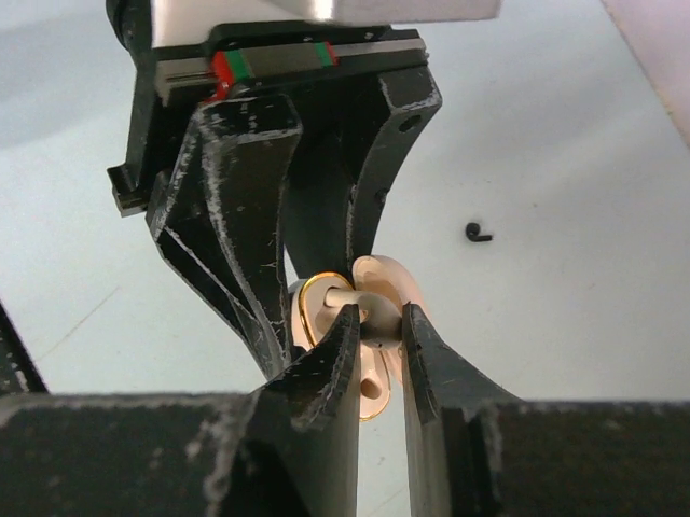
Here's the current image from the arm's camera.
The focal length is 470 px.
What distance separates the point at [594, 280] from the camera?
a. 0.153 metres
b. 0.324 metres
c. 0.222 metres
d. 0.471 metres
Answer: d. 0.471 metres
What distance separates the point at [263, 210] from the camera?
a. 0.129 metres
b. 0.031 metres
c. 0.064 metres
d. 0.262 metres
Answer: a. 0.129 metres
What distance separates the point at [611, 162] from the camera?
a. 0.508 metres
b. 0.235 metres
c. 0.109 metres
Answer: a. 0.508 metres
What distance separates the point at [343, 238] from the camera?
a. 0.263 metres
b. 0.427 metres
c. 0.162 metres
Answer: c. 0.162 metres
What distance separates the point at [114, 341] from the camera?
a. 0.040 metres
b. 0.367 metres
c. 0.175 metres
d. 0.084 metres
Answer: b. 0.367 metres
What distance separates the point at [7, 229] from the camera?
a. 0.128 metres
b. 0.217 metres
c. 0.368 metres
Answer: c. 0.368 metres
